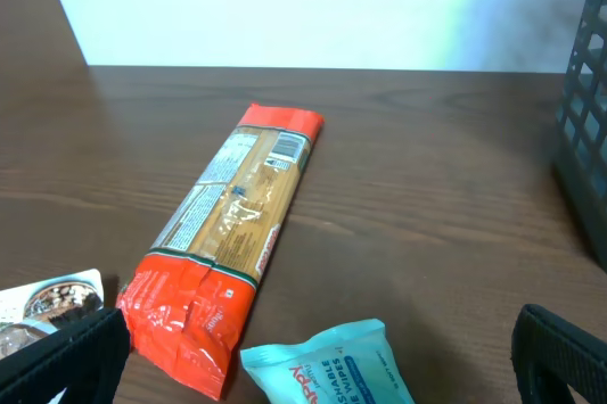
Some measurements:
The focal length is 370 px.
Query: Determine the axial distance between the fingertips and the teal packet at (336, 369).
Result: 5.5 centimetres
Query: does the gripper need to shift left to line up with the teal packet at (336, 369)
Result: no
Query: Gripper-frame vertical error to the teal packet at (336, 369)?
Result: down by 8.2 centimetres
